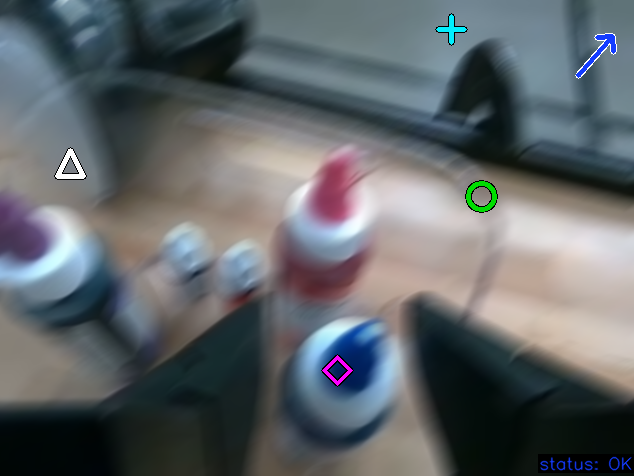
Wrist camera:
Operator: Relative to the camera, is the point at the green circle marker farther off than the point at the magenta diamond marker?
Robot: Yes.
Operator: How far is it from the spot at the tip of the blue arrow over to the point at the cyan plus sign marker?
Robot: Around 81.6 cm.
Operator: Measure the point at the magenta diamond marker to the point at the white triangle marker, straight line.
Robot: Around 19.5 cm.
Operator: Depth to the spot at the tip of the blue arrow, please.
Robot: Around 207.9 cm.
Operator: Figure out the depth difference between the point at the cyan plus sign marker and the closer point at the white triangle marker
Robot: Around 171.4 cm.
